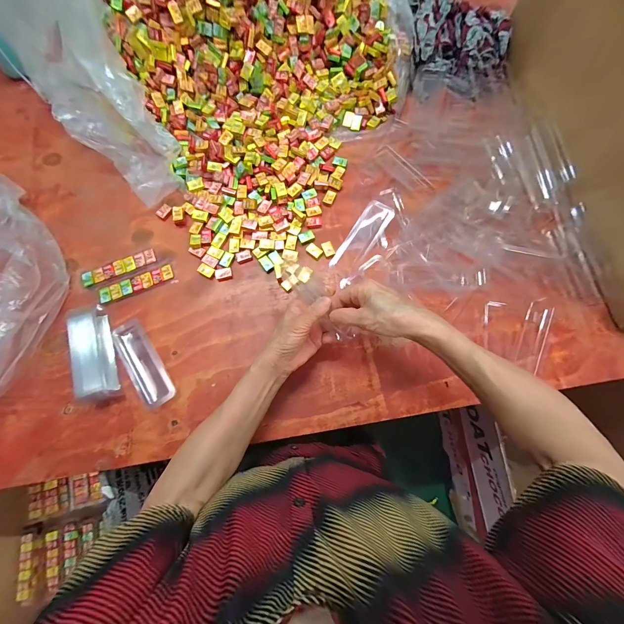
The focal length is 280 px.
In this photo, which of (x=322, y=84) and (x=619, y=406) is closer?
(x=322, y=84)

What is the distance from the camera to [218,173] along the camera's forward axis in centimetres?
49.9

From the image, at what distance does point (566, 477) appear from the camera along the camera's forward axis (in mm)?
243

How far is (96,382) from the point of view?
0.402m

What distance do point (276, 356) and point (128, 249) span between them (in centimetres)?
34.5

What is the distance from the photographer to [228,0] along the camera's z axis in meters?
0.500

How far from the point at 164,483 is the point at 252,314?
24.2 centimetres

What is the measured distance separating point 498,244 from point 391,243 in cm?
16.8

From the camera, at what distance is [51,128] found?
580 millimetres

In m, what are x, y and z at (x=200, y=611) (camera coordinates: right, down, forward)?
(-0.076, 0.204, 0.193)

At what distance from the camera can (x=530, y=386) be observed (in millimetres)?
275

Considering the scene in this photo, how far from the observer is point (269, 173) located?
19.32 inches

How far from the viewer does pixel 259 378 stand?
1.152 ft

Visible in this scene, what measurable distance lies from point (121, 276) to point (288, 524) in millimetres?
435

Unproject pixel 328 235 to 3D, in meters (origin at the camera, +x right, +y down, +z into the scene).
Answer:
(0.028, -0.131, 0.486)

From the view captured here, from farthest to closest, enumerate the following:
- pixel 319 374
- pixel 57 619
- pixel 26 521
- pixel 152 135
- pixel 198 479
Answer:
pixel 26 521, pixel 152 135, pixel 319 374, pixel 198 479, pixel 57 619

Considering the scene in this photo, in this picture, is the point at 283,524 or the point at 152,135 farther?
the point at 152,135

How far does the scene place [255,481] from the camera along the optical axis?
33.8 cm

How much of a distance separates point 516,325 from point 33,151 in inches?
36.39

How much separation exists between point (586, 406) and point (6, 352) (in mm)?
1224

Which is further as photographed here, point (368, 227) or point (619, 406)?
point (619, 406)

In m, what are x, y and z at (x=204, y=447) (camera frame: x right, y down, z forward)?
(-0.124, 0.156, 0.327)

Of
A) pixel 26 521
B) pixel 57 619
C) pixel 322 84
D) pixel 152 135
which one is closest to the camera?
pixel 57 619
